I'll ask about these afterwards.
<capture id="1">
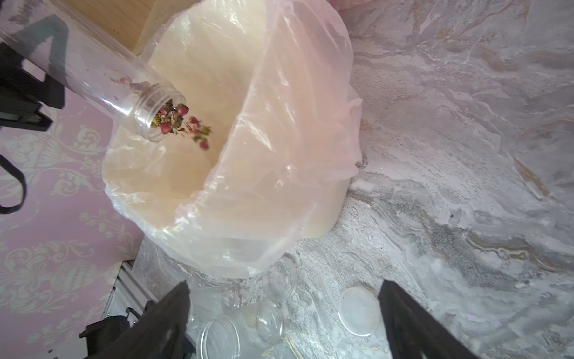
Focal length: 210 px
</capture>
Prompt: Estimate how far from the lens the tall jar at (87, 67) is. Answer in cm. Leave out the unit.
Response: 18.4

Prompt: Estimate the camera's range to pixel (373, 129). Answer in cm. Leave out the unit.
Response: 36.3

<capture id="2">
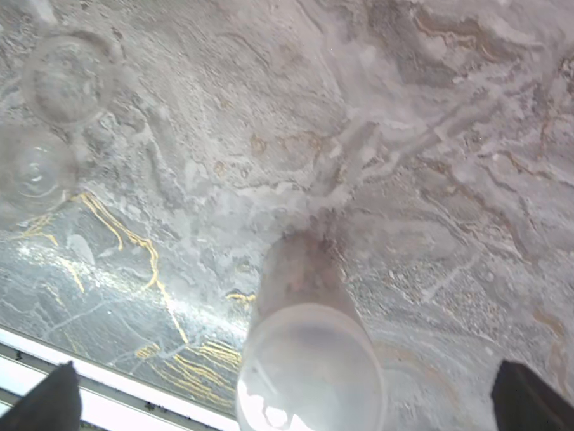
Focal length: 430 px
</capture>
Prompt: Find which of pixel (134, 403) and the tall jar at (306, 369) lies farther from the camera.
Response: pixel (134, 403)

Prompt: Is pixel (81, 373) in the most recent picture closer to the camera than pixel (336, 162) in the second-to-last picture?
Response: Nope

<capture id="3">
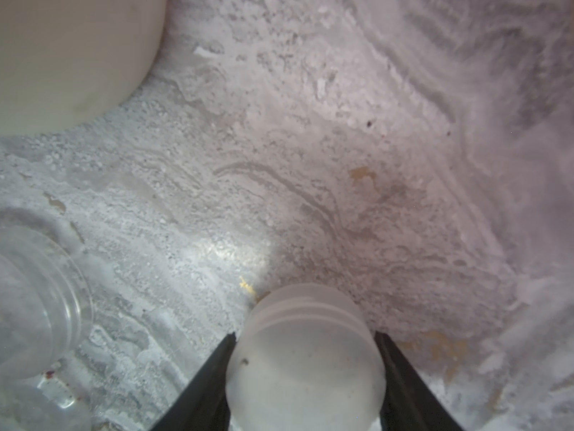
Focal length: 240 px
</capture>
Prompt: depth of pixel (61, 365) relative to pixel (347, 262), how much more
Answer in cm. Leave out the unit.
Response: 5.0

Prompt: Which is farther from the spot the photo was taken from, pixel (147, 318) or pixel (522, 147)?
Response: pixel (147, 318)

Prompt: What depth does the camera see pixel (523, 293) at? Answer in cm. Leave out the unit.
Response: 8.0

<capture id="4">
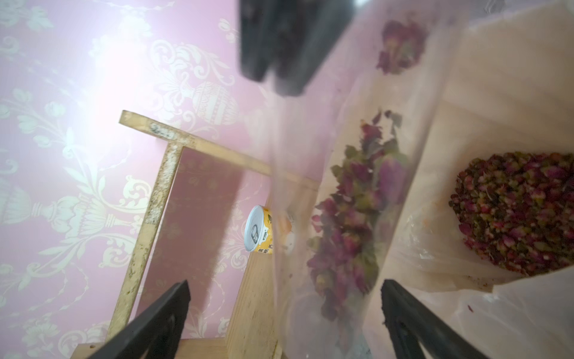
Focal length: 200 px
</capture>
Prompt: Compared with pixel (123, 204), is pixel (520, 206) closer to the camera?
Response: Yep

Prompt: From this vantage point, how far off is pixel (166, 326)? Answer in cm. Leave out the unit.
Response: 7.9

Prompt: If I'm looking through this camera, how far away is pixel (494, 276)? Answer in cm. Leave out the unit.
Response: 25.8

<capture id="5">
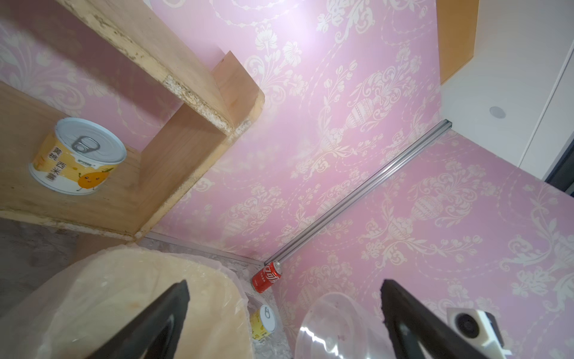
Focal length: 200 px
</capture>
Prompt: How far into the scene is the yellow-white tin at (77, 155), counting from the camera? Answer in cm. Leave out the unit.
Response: 23.8

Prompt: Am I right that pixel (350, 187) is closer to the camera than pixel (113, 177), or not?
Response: Nope

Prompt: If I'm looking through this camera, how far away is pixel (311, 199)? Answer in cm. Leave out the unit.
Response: 80.4

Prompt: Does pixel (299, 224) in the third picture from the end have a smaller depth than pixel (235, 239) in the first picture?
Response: Yep

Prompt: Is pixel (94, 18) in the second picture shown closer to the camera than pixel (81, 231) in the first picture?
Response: Yep

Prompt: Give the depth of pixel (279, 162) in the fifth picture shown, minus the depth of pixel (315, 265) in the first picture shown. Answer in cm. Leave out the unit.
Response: 26.8

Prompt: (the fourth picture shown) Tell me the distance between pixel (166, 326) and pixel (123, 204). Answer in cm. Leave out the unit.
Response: 42.0

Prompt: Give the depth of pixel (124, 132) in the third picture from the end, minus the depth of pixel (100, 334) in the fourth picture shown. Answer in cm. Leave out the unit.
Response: -31.3

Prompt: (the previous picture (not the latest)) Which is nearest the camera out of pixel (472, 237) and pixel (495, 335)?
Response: pixel (495, 335)

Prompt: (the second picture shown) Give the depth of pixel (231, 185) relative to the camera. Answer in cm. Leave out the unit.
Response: 33.3

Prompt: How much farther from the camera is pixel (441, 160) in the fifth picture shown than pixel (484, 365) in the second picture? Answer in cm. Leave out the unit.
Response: 41.5

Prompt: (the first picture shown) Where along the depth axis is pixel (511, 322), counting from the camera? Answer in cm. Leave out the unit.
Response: 23.3

